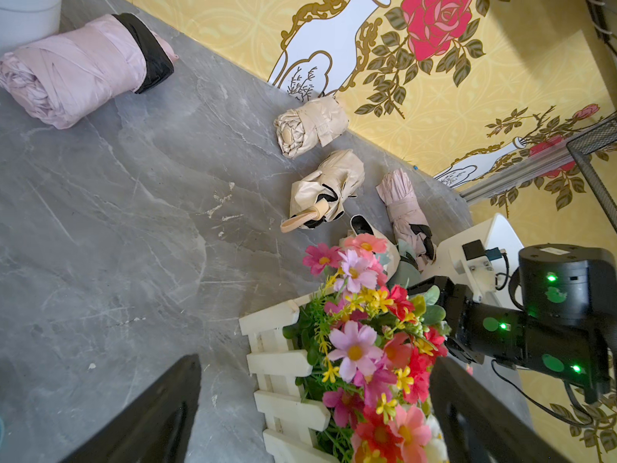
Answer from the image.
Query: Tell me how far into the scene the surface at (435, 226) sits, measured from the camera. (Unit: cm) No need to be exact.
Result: Approx. 65 centimeters
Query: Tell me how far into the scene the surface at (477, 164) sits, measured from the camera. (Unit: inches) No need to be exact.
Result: Approx. 29 inches
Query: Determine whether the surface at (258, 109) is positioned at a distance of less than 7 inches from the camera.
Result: No
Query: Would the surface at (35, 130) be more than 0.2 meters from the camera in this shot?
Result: Yes
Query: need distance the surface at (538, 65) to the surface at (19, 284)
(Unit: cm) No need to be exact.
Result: Approx. 80 centimeters
